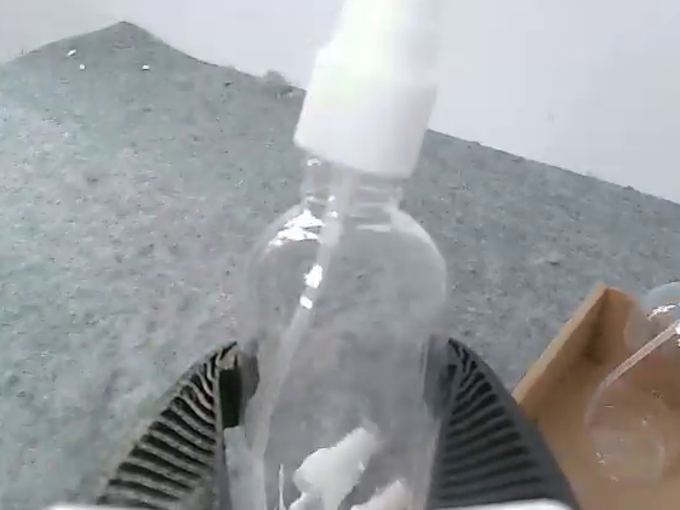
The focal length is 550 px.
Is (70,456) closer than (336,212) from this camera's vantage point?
No

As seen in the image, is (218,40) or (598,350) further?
(218,40)

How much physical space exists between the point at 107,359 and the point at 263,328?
0.712ft

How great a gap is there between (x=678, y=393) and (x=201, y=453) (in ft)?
0.665

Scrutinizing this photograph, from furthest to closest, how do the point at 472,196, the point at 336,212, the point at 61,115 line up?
the point at 61,115, the point at 472,196, the point at 336,212

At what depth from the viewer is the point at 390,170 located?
87 mm

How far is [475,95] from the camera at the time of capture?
44.6 centimetres

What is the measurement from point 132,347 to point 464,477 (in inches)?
9.90

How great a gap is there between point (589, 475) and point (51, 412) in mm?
254

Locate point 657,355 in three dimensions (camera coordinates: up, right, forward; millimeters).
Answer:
(-38, 121, 205)

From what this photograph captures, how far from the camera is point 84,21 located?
0.681 meters

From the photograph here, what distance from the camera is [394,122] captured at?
83 mm

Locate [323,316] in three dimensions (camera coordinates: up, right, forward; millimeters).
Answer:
(-11, -3, 102)

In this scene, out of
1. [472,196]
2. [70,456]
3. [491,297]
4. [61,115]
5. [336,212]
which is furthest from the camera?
[61,115]

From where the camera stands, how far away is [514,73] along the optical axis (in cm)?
41.8

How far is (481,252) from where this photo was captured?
1.183ft

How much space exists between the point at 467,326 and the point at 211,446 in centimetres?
24.1

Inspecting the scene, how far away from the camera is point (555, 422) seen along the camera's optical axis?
264mm

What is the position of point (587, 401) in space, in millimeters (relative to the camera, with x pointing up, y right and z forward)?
(-74, 124, 271)

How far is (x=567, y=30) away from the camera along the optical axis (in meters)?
0.379

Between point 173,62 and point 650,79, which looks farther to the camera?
point 173,62

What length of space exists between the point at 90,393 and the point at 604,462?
0.814 ft

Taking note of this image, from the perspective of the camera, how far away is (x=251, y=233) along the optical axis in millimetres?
374
